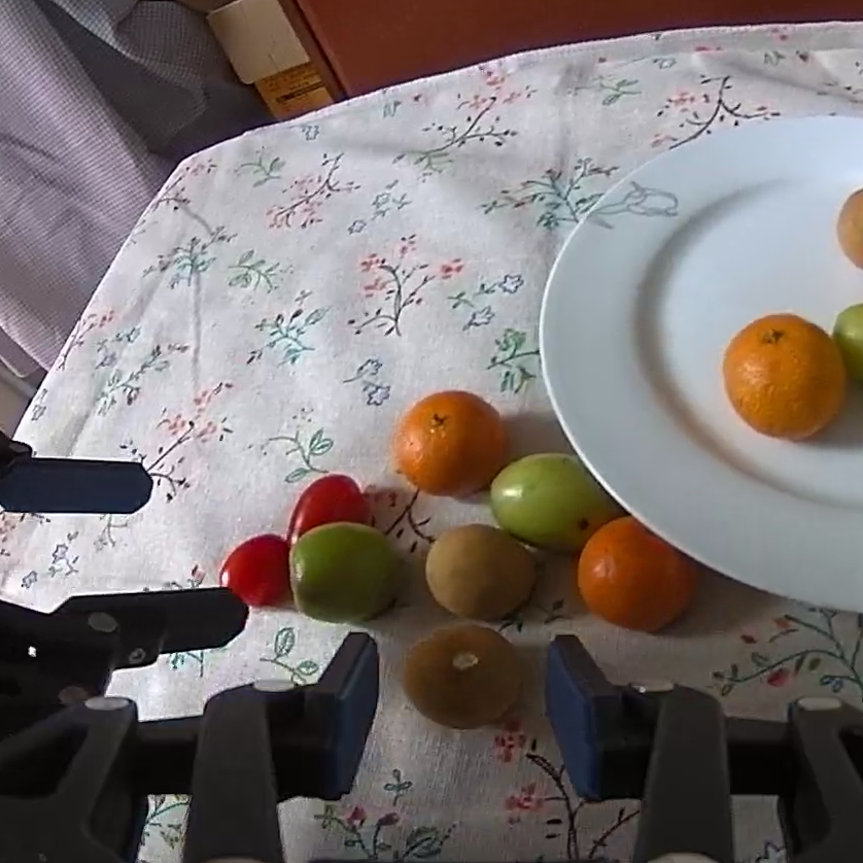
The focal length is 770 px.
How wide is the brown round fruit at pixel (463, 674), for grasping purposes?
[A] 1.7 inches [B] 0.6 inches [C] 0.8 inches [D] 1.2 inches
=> D
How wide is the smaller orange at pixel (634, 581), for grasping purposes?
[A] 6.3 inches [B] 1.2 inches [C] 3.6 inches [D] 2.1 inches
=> B
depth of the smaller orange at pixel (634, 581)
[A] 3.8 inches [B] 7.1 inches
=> B
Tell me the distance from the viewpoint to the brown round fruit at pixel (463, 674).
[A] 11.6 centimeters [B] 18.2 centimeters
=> B
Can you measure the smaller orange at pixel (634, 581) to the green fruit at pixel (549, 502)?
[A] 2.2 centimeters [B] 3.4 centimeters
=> B
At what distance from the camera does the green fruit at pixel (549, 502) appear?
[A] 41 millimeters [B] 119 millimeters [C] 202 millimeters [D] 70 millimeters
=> C
